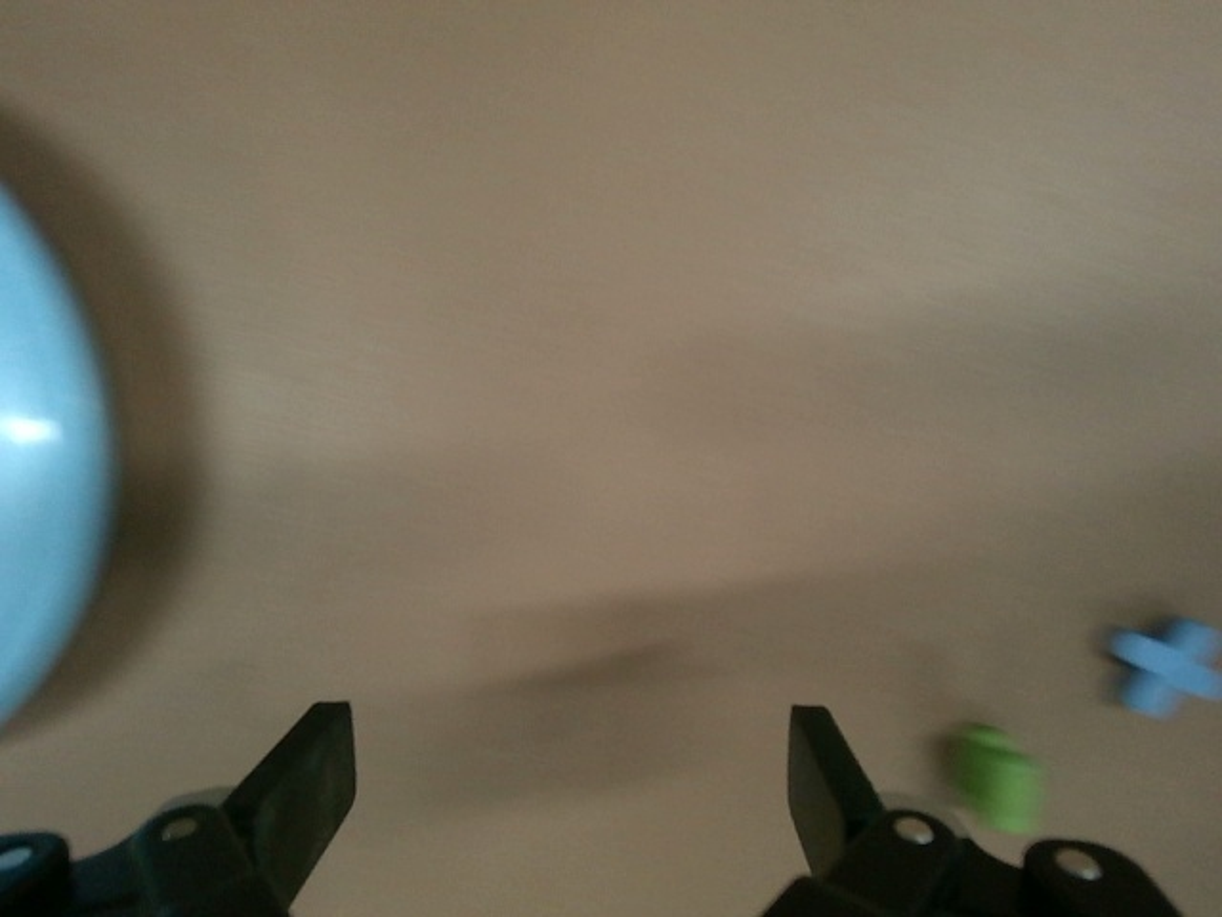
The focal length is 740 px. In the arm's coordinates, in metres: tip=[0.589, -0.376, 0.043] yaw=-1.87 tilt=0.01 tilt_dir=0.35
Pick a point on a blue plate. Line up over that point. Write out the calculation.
Blue plate: pixel (58, 447)
Going straight down, the gripper lands at: (582, 672)
Offset right in the image ~ -0.130 m
Offset up in the image ~ 0.068 m
Image right, in the arm's axes = (cos(yaw), sin(yaw)) = (cos(-1.87), sin(-1.87)) = (-0.295, -0.956)
Image up, in the arm's axes = (-sin(yaw), cos(yaw)) = (0.956, -0.295)
Move = offset right * image right + offset up * image up = -0.130 * (-0.295, -0.956) + 0.068 * (0.956, -0.295) = (0.103, 0.104) m
Goal = tip + move = (0.589, -0.376) + (0.103, 0.104) = (0.692, -0.272) m
Length of the move = sqrt(0.103**2 + 0.104**2) = 0.146 m
Already lined up (within 0.02 m)? 0.146 >= 0.02, so no
